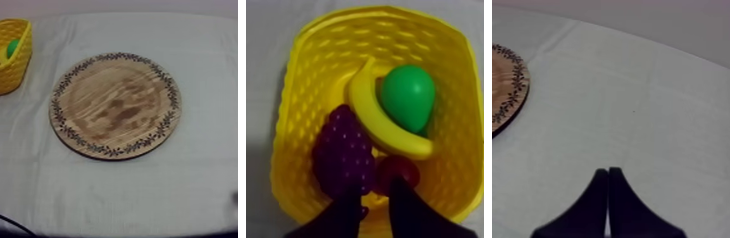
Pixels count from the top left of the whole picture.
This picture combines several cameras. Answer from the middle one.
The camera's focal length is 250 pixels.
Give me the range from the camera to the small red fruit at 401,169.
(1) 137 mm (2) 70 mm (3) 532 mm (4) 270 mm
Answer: (4) 270 mm
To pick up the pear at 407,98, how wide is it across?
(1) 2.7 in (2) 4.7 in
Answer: (1) 2.7 in
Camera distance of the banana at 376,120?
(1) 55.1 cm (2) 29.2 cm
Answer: (2) 29.2 cm
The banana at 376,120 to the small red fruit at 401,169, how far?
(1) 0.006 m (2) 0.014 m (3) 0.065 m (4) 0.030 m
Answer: (3) 0.065 m
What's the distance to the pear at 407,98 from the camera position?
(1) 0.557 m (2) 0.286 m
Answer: (2) 0.286 m
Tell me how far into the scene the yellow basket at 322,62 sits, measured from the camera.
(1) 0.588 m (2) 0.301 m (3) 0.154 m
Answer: (2) 0.301 m
